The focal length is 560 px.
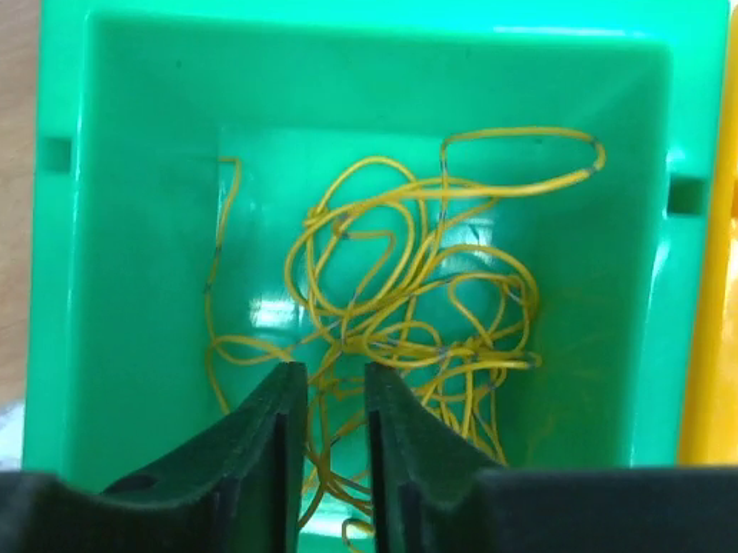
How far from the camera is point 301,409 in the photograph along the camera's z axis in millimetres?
143

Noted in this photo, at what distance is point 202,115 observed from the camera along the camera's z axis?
0.143 m

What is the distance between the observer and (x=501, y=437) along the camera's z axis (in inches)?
6.72

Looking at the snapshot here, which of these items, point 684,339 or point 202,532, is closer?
point 202,532

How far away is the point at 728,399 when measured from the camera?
0.095 metres

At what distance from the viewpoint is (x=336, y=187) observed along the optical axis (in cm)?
17.2

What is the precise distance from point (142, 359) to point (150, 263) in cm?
2.2

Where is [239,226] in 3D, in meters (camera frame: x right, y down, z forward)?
(-0.040, -0.015, 0.173)

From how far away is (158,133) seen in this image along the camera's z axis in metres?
0.124

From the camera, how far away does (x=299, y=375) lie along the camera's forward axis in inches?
5.60

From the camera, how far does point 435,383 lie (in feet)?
0.566

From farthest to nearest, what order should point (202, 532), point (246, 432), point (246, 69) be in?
point (246, 69), point (246, 432), point (202, 532)

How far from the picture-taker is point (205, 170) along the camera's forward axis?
0.158 metres

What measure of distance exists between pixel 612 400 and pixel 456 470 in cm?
4.3

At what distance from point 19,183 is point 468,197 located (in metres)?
0.137

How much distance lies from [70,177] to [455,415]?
12.5 centimetres

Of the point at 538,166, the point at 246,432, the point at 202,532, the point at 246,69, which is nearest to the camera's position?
the point at 202,532

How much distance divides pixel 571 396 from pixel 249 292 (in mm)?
98

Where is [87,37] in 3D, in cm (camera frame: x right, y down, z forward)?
(-5.0, -4.2, 9.9)

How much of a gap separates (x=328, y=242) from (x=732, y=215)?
10.8 cm

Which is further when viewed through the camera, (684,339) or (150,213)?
(150,213)

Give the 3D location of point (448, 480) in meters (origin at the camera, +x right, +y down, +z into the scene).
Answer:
(0.010, 0.026, 0.071)
